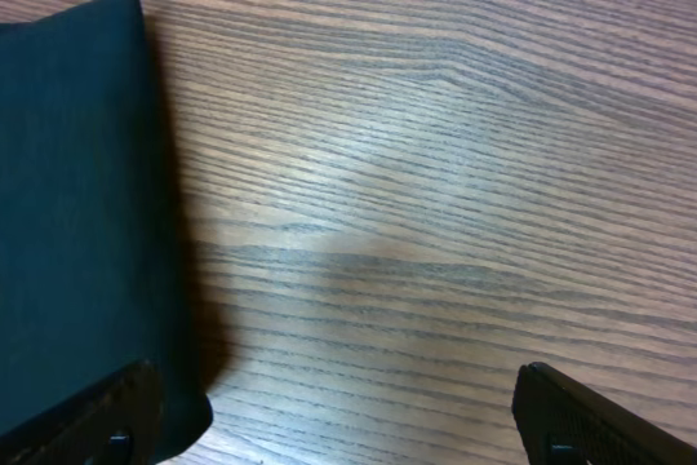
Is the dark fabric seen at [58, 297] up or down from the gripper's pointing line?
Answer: down
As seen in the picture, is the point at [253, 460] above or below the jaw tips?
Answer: below
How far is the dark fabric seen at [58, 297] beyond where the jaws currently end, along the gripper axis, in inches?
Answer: ~3.9 inches
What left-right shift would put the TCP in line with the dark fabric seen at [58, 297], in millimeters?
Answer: 138 millimeters to the left
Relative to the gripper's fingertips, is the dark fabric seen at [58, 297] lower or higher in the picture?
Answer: higher
